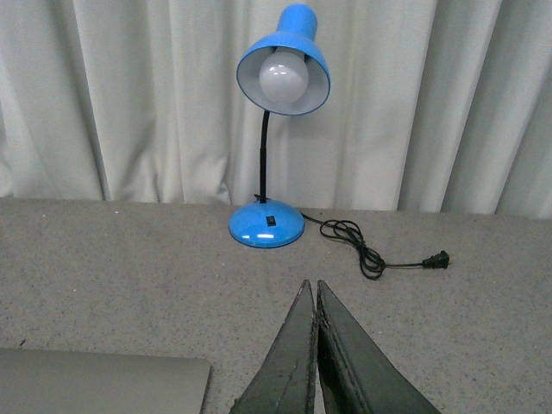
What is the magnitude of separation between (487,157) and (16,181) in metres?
0.930

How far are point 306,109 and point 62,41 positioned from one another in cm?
44.2

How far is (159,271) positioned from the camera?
0.532m

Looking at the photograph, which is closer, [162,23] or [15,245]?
[162,23]

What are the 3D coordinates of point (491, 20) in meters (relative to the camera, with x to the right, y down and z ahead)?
(0.329, -0.293, 0.521)

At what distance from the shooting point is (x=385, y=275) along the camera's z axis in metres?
0.524

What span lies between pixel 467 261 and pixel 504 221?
0.180m

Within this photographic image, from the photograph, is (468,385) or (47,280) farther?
(47,280)

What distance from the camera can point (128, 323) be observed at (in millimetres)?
444

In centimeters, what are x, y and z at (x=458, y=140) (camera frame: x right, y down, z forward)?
(33.1, -13.0, 62.0)

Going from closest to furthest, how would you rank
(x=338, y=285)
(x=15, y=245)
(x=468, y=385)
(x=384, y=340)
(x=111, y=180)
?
1. (x=468, y=385)
2. (x=384, y=340)
3. (x=338, y=285)
4. (x=15, y=245)
5. (x=111, y=180)

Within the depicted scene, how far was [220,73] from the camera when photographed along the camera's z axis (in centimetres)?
58.1

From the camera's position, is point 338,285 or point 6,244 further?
point 6,244

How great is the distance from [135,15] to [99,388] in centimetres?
54.4

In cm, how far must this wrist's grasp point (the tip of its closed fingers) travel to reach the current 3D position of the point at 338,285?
42.3

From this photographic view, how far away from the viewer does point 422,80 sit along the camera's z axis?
1.961 feet

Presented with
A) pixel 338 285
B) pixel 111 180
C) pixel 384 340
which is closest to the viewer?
pixel 384 340

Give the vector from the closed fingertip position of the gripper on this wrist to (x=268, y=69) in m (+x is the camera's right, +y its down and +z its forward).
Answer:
(-0.017, -0.192, 0.309)

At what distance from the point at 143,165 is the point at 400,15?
1.740ft

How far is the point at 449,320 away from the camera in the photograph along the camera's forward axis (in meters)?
0.449

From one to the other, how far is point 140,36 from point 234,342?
1.674 ft

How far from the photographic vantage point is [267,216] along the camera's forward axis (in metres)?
0.608

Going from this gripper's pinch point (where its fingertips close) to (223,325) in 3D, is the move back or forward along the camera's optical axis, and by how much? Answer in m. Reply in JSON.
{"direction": "forward", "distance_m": 0.342}

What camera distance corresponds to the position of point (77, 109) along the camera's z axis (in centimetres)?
62.9

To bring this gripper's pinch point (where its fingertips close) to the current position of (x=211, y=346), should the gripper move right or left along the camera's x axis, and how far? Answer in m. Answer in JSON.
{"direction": "left", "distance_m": 0.086}

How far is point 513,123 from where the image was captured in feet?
1.969

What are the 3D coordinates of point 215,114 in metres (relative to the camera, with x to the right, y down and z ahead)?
(-0.109, -0.174, 0.613)
